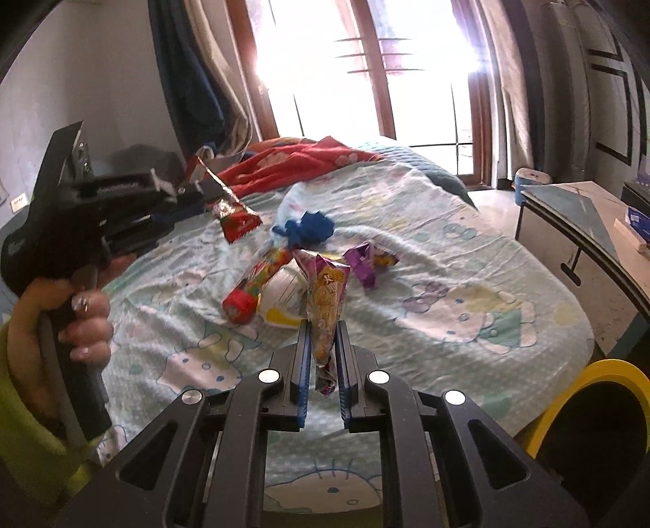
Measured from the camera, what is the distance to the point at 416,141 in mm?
1620

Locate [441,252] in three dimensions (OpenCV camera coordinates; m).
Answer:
(0.136, -0.018, 0.264)

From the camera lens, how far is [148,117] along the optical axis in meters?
1.18

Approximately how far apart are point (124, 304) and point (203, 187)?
313mm

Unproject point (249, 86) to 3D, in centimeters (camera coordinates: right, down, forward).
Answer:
(-48.3, -119.2, 126.8)

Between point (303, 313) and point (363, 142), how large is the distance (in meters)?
1.34

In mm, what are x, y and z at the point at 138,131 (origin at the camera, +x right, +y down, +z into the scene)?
(-1292, -949, 1185)

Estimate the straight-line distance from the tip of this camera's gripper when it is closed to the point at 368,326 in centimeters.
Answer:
7.8

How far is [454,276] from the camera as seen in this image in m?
0.23

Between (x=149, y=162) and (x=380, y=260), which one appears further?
(x=149, y=162)

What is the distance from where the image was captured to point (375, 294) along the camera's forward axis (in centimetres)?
23.4

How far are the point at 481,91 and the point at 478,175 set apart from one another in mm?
726

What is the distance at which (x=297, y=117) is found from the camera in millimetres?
1470

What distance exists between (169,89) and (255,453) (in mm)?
1621

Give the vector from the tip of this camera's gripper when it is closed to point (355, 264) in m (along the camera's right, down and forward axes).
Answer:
(0.029, -0.039, 0.097)

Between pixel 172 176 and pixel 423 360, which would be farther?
pixel 172 176

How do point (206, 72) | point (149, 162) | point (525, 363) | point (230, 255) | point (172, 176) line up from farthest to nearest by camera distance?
1. point (172, 176)
2. point (149, 162)
3. point (206, 72)
4. point (230, 255)
5. point (525, 363)

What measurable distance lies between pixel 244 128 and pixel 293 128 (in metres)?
0.48

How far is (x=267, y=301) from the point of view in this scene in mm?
209

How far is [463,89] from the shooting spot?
1.31 metres

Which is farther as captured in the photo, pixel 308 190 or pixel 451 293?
pixel 308 190

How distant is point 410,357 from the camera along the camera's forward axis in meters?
0.16

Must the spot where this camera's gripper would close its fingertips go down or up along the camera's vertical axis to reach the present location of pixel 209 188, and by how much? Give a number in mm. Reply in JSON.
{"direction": "up", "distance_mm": 100}

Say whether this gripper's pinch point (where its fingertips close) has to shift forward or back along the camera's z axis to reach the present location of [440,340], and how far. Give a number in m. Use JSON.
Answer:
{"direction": "forward", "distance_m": 0.037}

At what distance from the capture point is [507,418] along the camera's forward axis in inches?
4.37

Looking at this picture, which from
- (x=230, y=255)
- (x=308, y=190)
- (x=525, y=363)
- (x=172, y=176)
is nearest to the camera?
(x=525, y=363)

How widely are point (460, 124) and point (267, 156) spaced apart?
1690 millimetres
